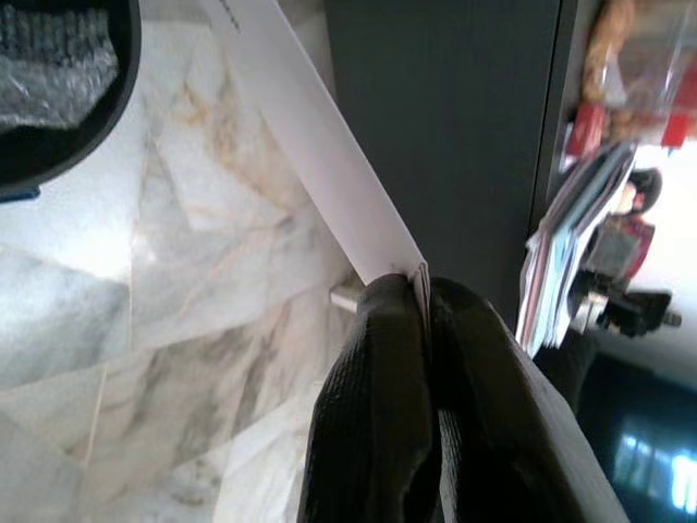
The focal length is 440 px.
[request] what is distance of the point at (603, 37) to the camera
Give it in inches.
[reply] Close to 19.7 inches.
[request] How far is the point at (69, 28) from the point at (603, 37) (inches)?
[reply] Just about 21.5 inches.
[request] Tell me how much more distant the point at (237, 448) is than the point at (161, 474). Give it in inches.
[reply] 6.6 inches, approximately.
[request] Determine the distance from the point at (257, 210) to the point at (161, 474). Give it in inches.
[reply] It's about 23.7 inches.
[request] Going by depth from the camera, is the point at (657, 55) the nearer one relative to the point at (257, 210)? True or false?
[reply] true
